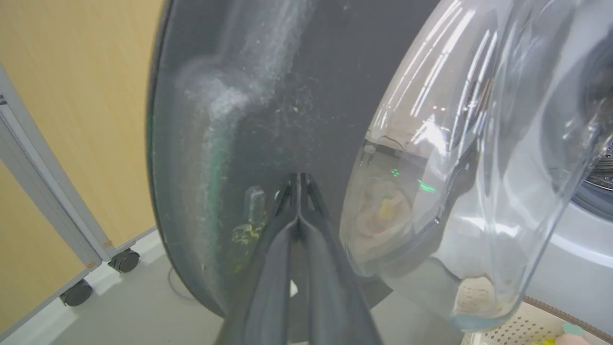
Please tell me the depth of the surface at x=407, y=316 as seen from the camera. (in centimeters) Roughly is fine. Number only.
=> 53
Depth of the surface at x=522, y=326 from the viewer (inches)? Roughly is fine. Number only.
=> 17
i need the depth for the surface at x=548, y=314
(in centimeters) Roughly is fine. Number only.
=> 39
